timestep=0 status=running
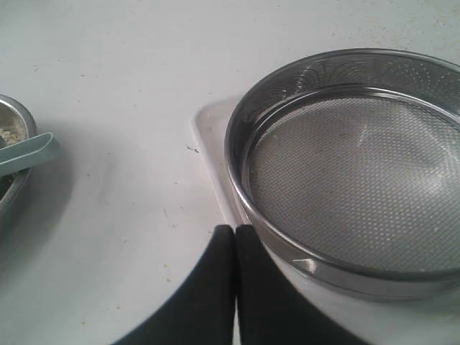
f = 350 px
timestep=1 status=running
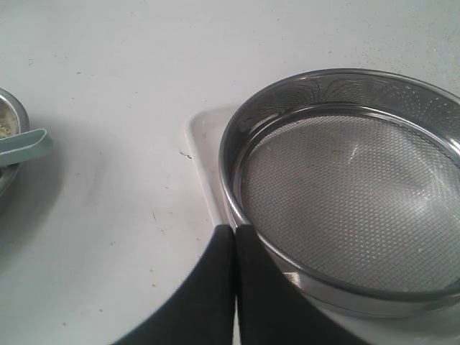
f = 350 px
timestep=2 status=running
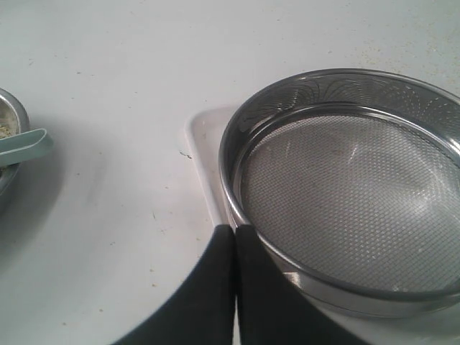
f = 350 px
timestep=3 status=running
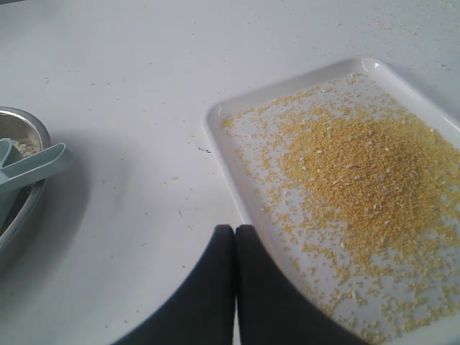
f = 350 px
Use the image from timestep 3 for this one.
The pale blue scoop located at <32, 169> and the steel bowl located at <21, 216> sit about 38 millimetres from each other.
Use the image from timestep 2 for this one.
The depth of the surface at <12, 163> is 252 millimetres.
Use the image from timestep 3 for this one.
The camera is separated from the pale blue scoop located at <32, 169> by 268 millimetres.
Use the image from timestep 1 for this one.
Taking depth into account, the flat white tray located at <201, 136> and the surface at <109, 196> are 101 millimetres apart.
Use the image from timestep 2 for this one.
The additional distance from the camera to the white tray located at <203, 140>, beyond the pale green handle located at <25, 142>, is 83 millimetres.
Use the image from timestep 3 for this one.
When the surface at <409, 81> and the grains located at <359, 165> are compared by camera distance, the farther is the surface at <409, 81>.
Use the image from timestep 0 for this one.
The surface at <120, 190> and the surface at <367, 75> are 239 millimetres apart.
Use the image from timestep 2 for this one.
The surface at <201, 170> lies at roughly 309 millimetres from the camera.
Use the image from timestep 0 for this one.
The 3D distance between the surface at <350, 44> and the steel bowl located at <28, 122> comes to 358 millimetres.
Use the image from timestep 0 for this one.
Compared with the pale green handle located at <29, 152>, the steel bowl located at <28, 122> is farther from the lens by 41 millimetres.
